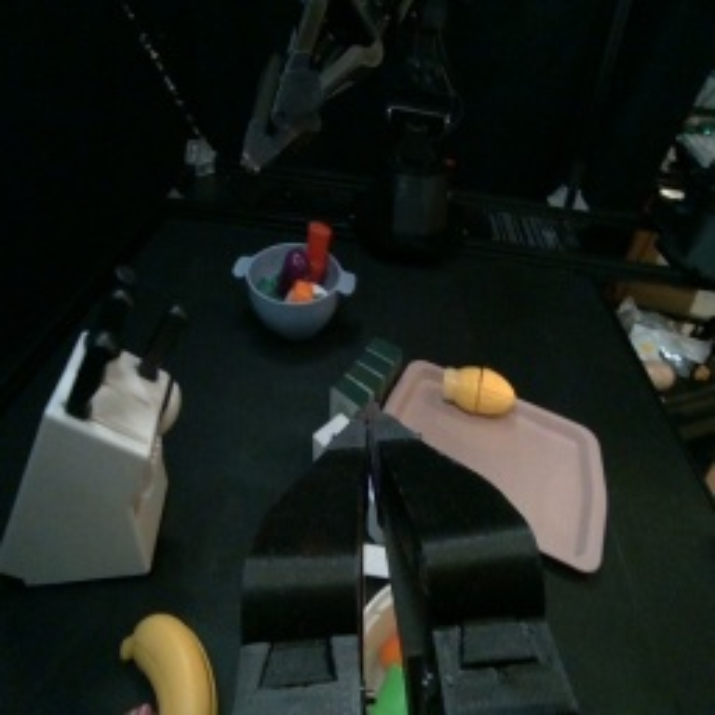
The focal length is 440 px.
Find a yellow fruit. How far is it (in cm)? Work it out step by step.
Pixel: (478, 392)
Edge pixels: (442, 383), (516, 398)
Size in the image = sqrt((516 - 442)**2 + (398 - 383)**2) = 76 px
Real size ~ 7.7 cm
Depth = focal length * real size / size in the image = 440 * 7.7 / 76 = 44.6 cm
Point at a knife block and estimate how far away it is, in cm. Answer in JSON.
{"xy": [93, 490], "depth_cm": 29.0}
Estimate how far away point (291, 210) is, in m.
0.771
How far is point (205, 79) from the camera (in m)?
0.832
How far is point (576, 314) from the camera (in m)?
0.611
